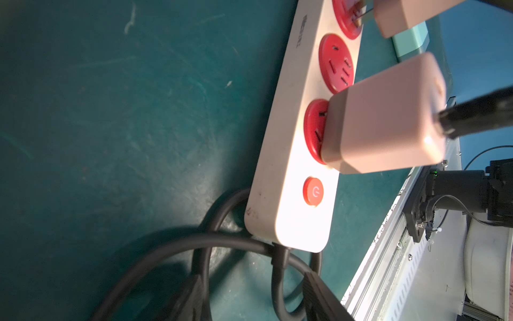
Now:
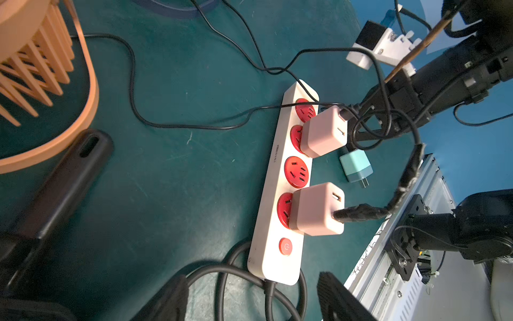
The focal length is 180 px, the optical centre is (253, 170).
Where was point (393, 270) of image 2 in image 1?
[406, 232]
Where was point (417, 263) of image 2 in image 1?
[426, 222]
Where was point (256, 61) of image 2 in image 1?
out of view
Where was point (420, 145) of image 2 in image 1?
moved
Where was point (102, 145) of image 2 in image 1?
out of view
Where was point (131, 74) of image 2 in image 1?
out of view
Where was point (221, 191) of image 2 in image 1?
[208, 143]
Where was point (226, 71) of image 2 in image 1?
out of view
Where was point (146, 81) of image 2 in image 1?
out of view
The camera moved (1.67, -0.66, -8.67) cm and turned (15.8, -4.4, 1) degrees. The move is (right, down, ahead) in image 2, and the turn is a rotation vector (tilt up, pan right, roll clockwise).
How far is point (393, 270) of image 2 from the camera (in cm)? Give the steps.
In image 1: (406, 232)
Lens distortion: small, but non-square pixels can throw off triangulation
Estimated depth: about 31.2 cm
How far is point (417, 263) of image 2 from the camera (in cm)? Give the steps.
In image 1: (426, 222)
Lens distortion: small, but non-square pixels can throw off triangulation
Estimated depth: about 35.1 cm
